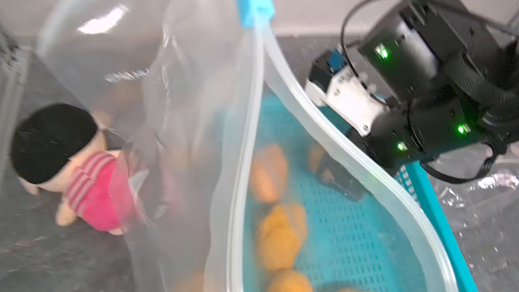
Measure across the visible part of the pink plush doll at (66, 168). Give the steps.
Actual span ≈ 13.0 cm
Edge pixels: (15, 170), (115, 168)
Span in the image = √((115 - 15)² + (170 - 168)²) = 100 px
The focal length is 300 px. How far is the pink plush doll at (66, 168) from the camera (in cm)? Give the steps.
Depth = focal length × actual span / span in the image = 300 × 13.0 / 100 = 39.0 cm
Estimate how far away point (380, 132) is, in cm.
30.6
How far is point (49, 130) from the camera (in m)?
0.39
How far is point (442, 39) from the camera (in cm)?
22.1
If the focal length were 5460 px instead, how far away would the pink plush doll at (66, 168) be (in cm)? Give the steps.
Depth = focal length × actual span / span in the image = 5460 × 13.0 / 100 = 709.8 cm
